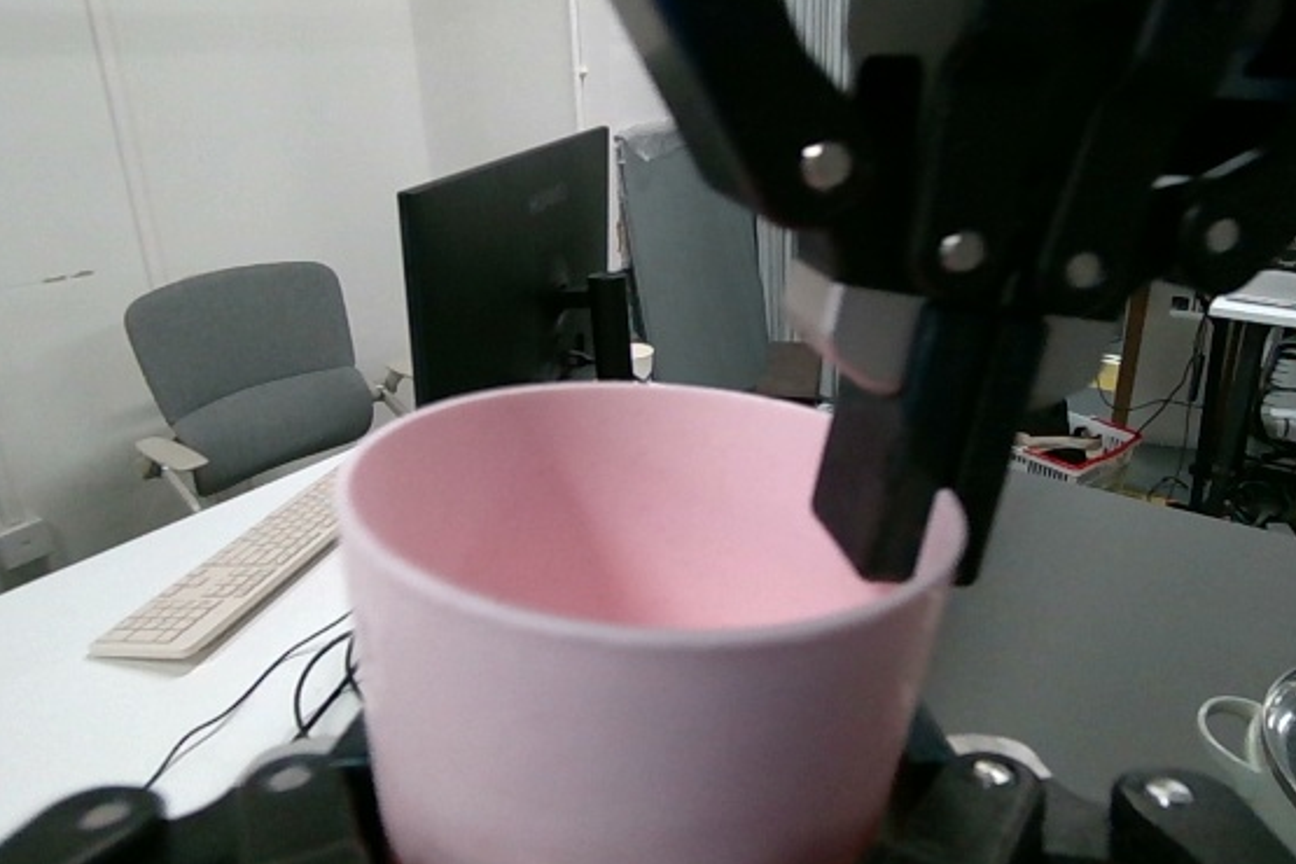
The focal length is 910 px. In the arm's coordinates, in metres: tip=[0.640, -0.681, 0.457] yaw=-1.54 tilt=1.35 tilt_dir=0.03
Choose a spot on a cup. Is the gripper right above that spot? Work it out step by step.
Cup: pixel (636, 669)
Where the gripper would land: (653, 713)
Offset right in the picture ≈ 0.005 m
Offset up in the picture ≈ -0.067 m (as if seen from straight overhead; perspective puts the point's pixel above the landing spot)
Picture right, in the arm's axes = (cos(yaw), sin(yaw)) = (cos(-1.54), sin(-1.54)) = (0.031, -1.000)
Picture up, in the arm's axes = (-sin(yaw), cos(yaw)) = (1.000, 0.031)
Move = offset right × picture right + offset up × picture up = 0.005 × (0.031, -1.000) + (-0.067) × (1.000, 0.031) = (-0.067, -0.007) m
New position = tip + move = (0.640, -0.681) + (-0.067, -0.007) = (0.573, -0.688) m
Distance to move = √((-0.067)² + (-0.007)²) = 0.067 m
Lined up (within 0.02 m)? 0.067 ≥ 0.02, so no
